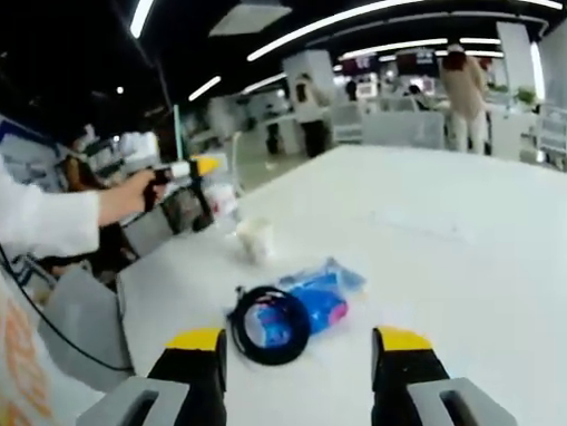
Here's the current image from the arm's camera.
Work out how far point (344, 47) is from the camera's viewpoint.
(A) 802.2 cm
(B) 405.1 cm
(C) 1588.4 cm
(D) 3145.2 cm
(B)
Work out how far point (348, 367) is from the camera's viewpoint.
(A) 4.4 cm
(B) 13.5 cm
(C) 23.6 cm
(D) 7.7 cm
(C)
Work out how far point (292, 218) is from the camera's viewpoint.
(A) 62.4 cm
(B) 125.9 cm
(A)
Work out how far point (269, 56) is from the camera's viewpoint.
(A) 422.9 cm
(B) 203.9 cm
(A)
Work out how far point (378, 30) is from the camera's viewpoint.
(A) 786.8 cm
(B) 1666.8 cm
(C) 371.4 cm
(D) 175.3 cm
(C)
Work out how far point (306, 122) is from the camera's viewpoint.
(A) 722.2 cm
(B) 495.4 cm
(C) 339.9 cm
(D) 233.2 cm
(C)
